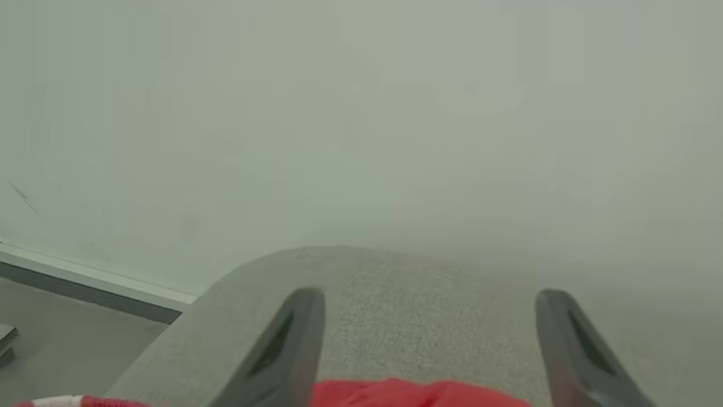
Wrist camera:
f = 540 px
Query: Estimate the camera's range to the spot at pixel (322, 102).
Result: The camera is 0.461 metres from the spot at pixel (322, 102).
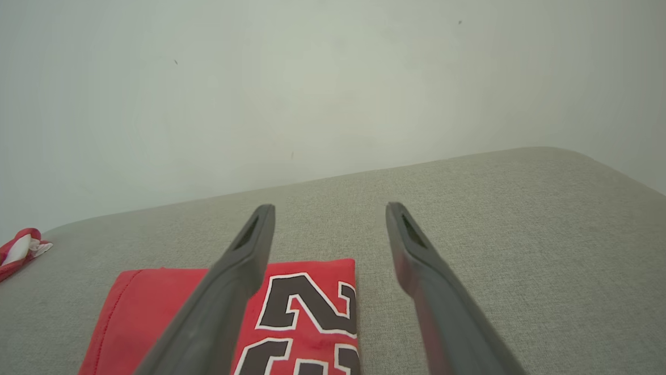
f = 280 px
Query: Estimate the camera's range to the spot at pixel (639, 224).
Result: The camera is 0.250 metres from the spot at pixel (639, 224).
